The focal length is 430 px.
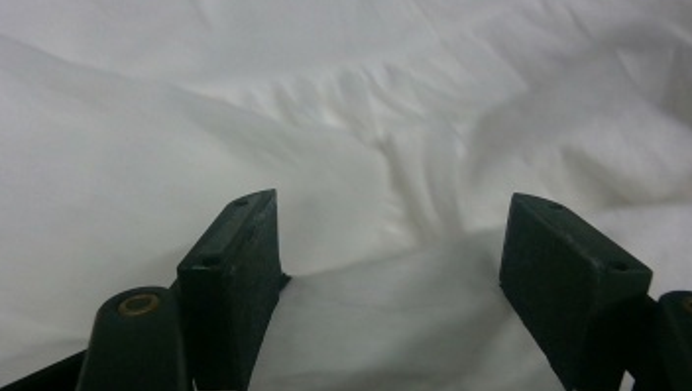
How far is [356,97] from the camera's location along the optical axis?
197mm

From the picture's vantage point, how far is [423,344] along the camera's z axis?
0.419ft

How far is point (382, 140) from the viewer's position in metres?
0.186

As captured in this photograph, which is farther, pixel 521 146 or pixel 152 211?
pixel 521 146

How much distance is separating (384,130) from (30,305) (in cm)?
14.8

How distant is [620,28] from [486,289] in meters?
0.199

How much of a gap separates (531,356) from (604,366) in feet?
0.182

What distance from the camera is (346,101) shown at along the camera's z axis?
196 mm

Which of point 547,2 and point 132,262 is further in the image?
point 547,2

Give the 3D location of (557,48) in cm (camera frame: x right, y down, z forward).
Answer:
(11.5, -8.0, 23.2)

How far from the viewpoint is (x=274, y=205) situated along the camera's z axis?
0.111 metres

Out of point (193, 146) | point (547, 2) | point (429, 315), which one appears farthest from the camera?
point (547, 2)

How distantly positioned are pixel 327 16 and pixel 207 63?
6.5 centimetres

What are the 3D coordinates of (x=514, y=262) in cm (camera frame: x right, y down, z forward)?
(4.0, 1.6, 10.0)

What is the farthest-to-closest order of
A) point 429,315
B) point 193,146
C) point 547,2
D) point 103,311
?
1. point 547,2
2. point 193,146
3. point 429,315
4. point 103,311

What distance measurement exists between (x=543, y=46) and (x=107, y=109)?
219 mm

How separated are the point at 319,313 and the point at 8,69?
0.176 meters

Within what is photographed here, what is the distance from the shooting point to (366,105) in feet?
0.642

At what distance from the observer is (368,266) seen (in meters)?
0.156

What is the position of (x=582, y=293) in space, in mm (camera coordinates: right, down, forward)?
(42, 18, 74)

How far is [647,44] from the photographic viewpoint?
24.4 centimetres

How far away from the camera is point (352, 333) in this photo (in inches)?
5.06

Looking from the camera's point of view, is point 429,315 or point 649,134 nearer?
point 429,315
